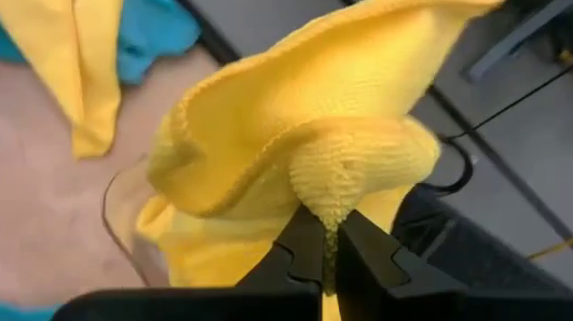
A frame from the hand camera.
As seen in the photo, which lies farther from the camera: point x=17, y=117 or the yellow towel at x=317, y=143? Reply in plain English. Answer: Point x=17, y=117 lies farther out.
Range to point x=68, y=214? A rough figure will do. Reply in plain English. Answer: The camera is 0.30 metres from point x=68, y=214.
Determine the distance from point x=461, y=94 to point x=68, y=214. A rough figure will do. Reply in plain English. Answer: They're about 1.84 metres apart.
